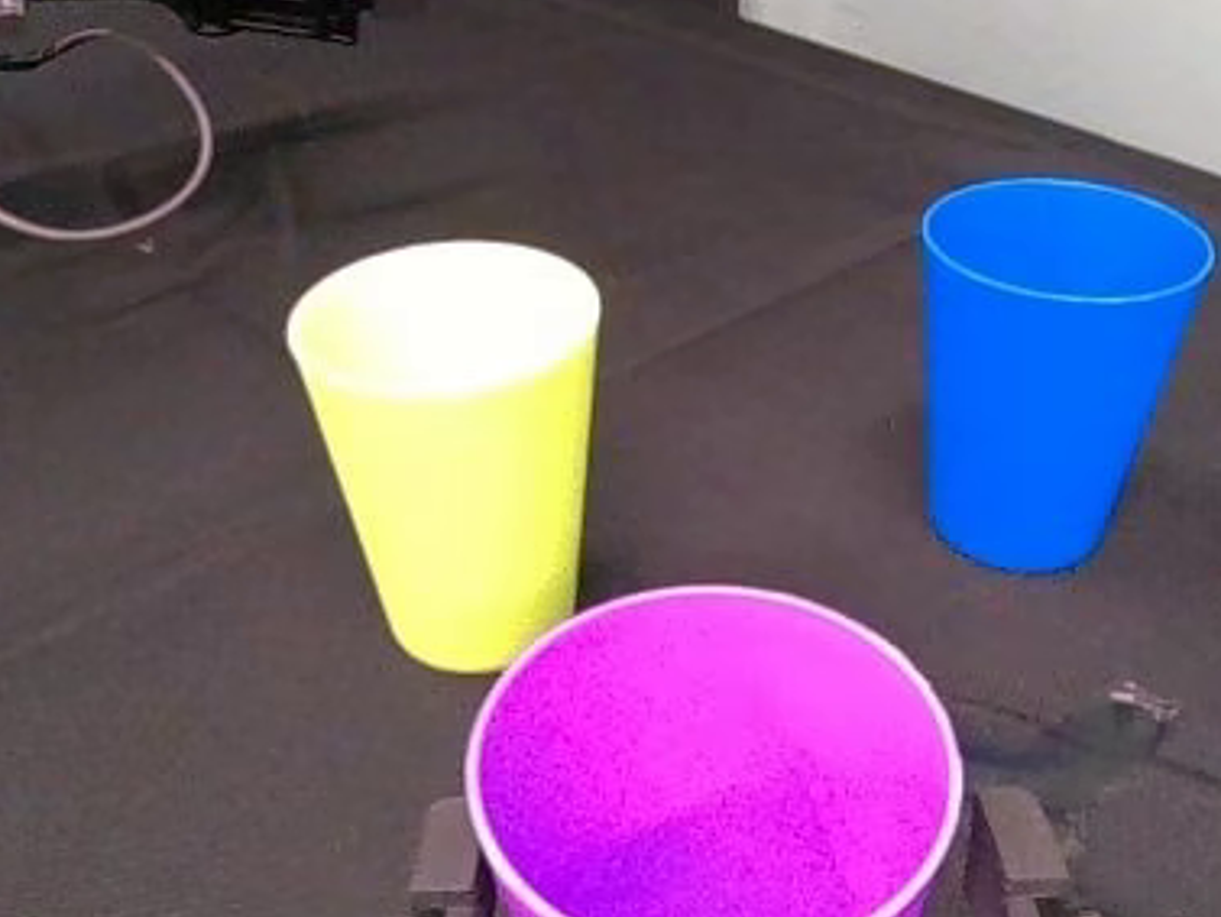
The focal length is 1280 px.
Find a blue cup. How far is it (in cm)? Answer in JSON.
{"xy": [1057, 364], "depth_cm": 27.3}
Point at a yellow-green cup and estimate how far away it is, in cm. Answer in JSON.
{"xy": [451, 445], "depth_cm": 24.2}
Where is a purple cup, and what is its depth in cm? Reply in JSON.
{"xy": [720, 834], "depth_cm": 21.0}
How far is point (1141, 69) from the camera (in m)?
0.805
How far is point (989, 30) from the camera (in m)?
0.891
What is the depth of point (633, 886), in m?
0.208
